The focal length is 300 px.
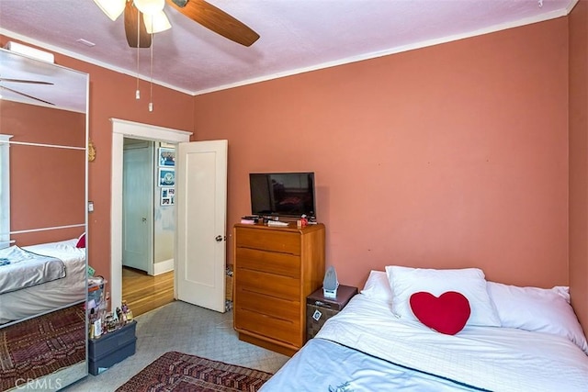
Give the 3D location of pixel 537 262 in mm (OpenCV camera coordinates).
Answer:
(1795, 487, 2205)

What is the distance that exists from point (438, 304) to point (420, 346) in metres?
0.38

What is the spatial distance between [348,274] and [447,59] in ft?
6.81

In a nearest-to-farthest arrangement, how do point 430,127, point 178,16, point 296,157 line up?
1. point 178,16
2. point 430,127
3. point 296,157

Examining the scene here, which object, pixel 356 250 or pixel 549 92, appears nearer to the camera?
pixel 549 92

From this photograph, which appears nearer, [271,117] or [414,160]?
[414,160]

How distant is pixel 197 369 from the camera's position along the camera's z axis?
2.45 metres

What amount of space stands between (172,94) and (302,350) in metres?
3.32

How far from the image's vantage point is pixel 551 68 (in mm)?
2148

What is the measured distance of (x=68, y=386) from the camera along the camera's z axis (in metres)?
2.24

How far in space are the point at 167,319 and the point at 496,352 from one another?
309 cm

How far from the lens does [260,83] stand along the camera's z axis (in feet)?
11.2

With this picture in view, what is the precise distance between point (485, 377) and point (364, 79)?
242 centimetres

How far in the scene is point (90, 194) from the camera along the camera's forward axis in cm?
295

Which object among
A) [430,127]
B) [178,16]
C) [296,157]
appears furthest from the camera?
[296,157]

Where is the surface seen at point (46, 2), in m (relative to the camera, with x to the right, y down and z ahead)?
(-1.65, -1.29, 2.00)

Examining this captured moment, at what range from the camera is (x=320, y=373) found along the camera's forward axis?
149 cm

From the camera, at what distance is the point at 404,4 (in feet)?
6.54

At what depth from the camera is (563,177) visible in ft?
6.98

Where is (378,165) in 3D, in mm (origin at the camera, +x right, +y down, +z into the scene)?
(783, -279, 2762)

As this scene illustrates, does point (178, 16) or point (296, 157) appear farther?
point (296, 157)

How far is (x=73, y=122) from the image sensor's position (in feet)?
7.94

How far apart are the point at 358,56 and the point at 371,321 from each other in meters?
2.31
